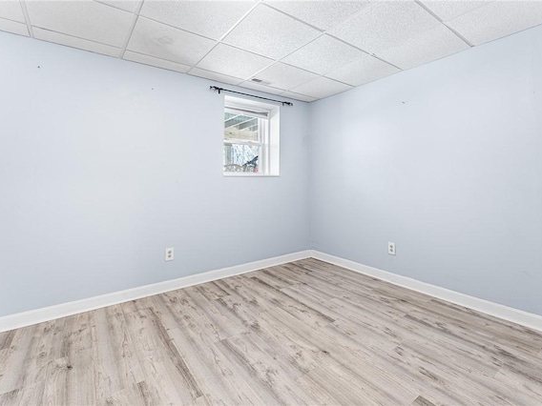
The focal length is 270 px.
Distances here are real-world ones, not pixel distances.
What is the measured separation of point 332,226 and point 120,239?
2676mm

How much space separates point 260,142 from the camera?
160 inches

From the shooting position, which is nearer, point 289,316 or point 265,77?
point 289,316

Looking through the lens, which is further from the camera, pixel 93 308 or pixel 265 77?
pixel 265 77

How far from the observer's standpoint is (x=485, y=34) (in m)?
2.19

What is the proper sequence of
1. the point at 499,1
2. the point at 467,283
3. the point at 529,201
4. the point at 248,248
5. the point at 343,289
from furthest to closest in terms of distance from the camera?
the point at 248,248 → the point at 343,289 → the point at 467,283 → the point at 529,201 → the point at 499,1

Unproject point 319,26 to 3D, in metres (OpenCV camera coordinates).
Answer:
(0.39, -1.40, 2.13)

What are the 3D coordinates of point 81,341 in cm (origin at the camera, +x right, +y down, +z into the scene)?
(-142, 105, 210)

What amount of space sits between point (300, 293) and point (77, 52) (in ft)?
10.4

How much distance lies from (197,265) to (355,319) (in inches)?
74.1

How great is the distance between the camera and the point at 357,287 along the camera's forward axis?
10.0ft

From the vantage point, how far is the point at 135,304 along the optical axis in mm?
2725

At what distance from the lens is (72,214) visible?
2.57m

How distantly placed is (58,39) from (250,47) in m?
1.63

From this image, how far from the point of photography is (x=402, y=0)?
1821 millimetres

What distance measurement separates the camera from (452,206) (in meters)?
2.61

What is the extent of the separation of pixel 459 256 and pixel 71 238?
368cm

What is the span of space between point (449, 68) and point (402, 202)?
1.42 meters

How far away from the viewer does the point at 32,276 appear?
241cm

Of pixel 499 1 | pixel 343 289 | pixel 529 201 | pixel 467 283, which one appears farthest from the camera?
pixel 343 289

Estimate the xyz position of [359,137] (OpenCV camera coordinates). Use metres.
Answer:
(1.17, -0.86, 3.52)

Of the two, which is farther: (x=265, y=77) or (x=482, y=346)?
(x=265, y=77)

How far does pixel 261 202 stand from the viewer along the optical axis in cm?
380
